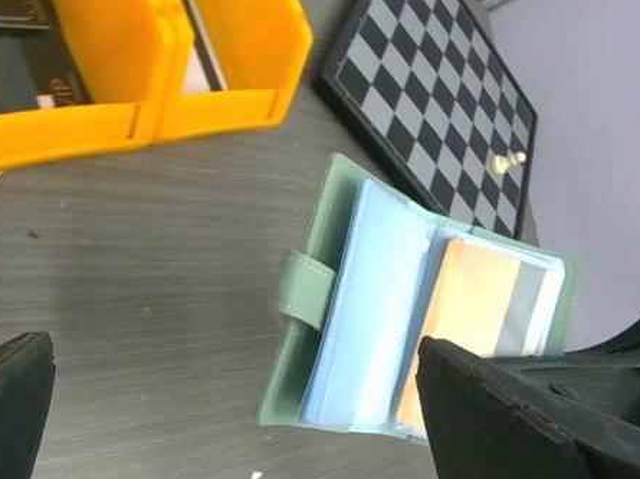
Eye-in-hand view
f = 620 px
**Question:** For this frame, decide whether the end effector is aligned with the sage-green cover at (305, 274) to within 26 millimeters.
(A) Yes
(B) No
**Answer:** B

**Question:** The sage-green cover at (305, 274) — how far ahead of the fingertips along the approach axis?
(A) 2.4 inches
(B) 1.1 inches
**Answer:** A

